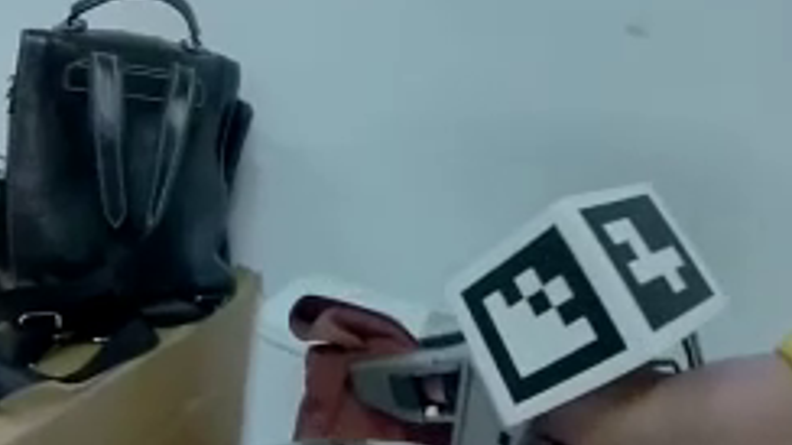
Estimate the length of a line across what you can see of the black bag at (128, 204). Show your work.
True span ≈ 23.9 cm
Opposite edges: (0, 180), (224, 222)
Span in pixels = sqrt((224 - 0)^2 + (222 - 180)^2) = 228 px
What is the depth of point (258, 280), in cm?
65.4
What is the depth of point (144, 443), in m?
0.470
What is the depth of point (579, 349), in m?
0.158
